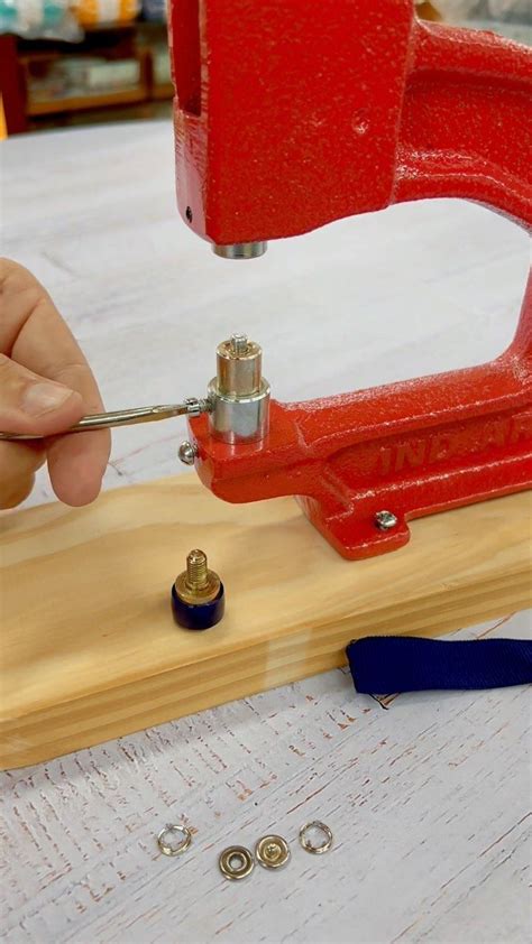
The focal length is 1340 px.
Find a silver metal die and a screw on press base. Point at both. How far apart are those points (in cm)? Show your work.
Silver metal die: pixel (239, 392), depth ~ 42.2 cm
Screw on press base: pixel (198, 594), depth ~ 42.7 cm
Offset across the image ~ 6.6 cm
Depth offset = 42.7 - 42.2 = 0.5 cm
Distance = sqrt(offset across the image**2 + depth offset**2) = sqrt(6.6**2 + 0.5**2) = 6.6 cm
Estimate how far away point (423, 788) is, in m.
0.409
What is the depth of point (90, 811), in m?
0.403
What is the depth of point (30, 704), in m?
0.407
